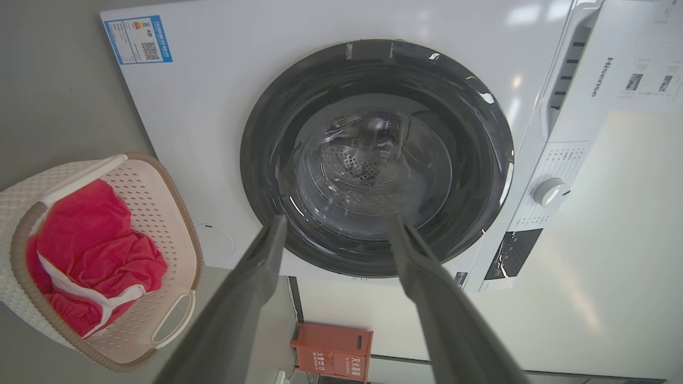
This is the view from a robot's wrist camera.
[INFO] nearer of the red crate at (330, 349) and the basket at (160, 214): the basket
[INFO] sensor-to-pixel (364, 98) distance: 42 cm
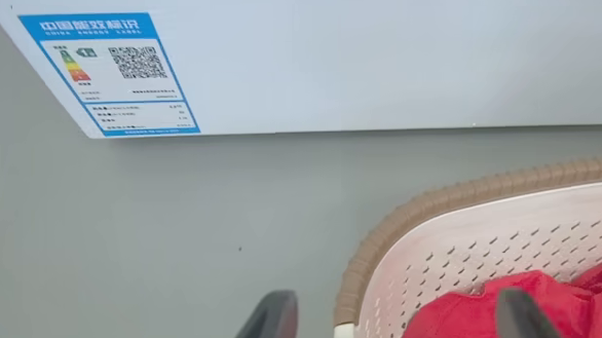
[INFO] nearer of pixel (222, 227) and pixel (39, 53): pixel (39, 53)
[INFO] sensor-to-pixel (162, 32) distance: 31 cm
